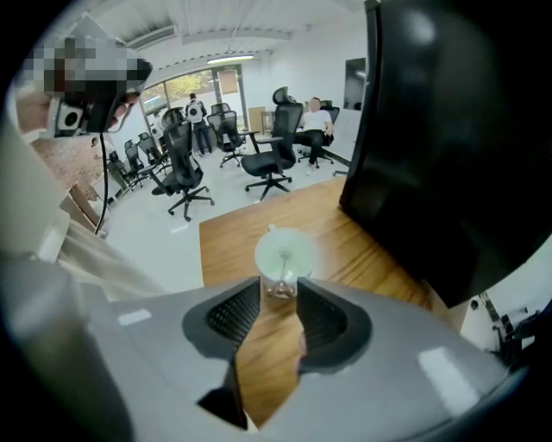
Q: Range to point (208, 193)? Tell me briefly.
A: It's roughly 1.76 meters from the lens.
Q: I want to know how far point (379, 174) is from the camera. Tell me briefly.
A: Close to 0.21 meters.
Q: Is the separation between point (261, 115) and the camera under 6.3 meters? True or false?
A: true
Q: Give the depth of point (263, 206) relative to the camera. Tell me briefly.
A: It's 0.37 meters away.
Q: Point (164, 161) nearer to the lens than point (173, 215)? True or false?
A: false
